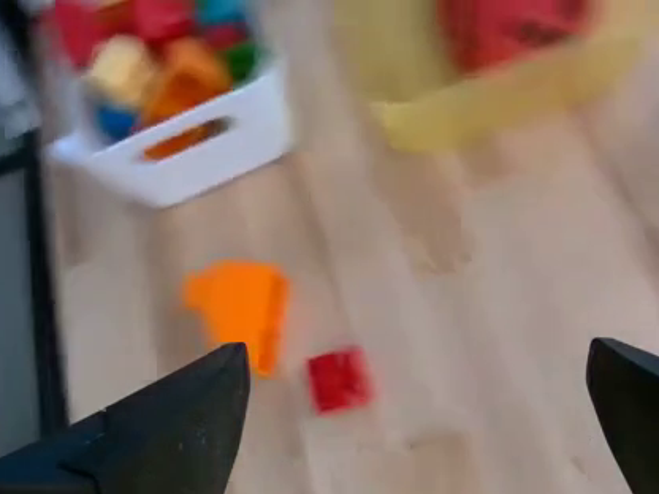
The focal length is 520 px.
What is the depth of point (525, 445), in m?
0.28
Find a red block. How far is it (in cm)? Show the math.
Pixel: (339, 380)
Edge pixels: (331, 351), (344, 410)
Apparent size = sqrt((344 - 331)**2 + (410 - 351)**2) = 60 px
True size ~ 3.4 cm
Distance from the camera = focal length * true size / apparent size = 520 * 3.4 / 60 = 29.5 cm
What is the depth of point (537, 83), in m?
0.30
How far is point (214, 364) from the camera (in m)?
0.09
